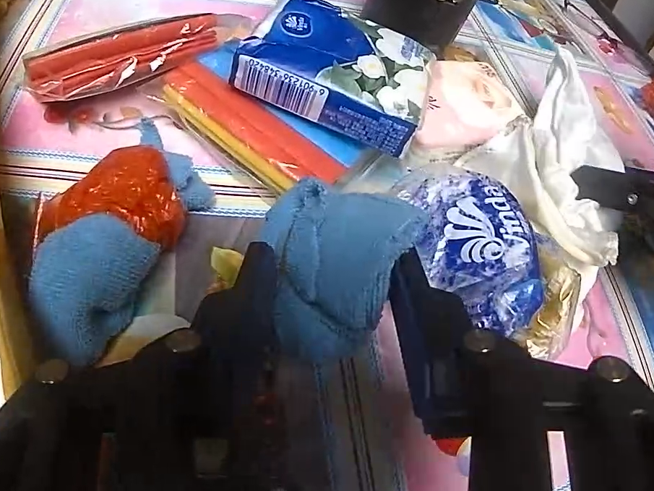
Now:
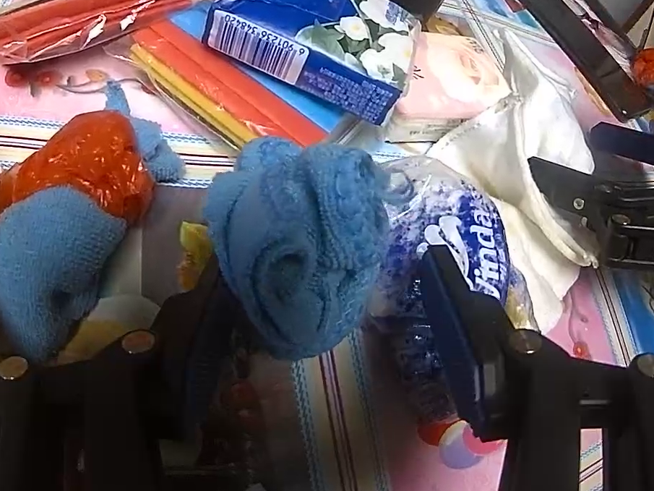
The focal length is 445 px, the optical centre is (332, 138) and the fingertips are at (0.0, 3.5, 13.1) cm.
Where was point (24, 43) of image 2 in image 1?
[60, 82]
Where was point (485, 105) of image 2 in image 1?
[497, 128]
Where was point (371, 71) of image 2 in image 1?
[387, 108]
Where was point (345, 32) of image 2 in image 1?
[362, 71]
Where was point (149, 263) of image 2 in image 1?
[182, 284]
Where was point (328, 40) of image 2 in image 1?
[346, 80]
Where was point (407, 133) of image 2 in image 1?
[427, 161]
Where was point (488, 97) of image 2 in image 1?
[500, 121]
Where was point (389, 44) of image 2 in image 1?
[405, 80]
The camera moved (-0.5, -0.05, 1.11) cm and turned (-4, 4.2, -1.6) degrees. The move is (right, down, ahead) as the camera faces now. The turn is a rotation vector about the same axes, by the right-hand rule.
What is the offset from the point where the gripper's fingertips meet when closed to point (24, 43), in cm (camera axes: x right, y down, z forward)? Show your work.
In image 1: (60, 82)
Lens distortion: too large to triangulate
Depth by eye ≈ 12.2 cm
Right of the camera ≈ -10.5 cm
Down from the camera ≈ -3.3 cm
From the fingertips = (right, down, depth) - fingertips = (-10.5, -3.3, 12.2) - (0.0, 3.5, 13.1) = (-10.5, -6.8, -0.9) cm
Is that point where the fingertips would close? no
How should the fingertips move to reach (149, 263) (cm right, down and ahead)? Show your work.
In image 1: (182, 284)
Lens distortion: too large to triangulate
Depth by eye ≈ 12.4 cm
Right of the camera ≈ -5.6 cm
Down from the camera ≈ 3.8 cm
From the fingertips = (right, down, depth) - fingertips = (-5.6, 3.8, 12.4) - (0.0, 3.5, 13.1) = (-5.6, 0.3, -0.7) cm
Is that point where the fingertips would close? no
